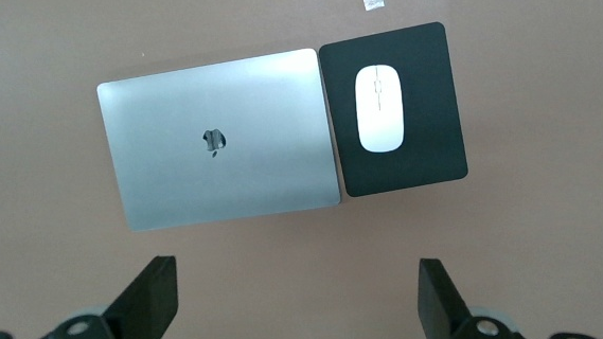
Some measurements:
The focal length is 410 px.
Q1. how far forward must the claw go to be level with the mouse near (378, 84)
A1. 37.7 cm

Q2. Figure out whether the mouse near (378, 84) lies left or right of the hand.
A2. right

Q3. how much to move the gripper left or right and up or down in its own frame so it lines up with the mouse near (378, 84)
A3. 8.0 cm to the right, 6.6 cm up

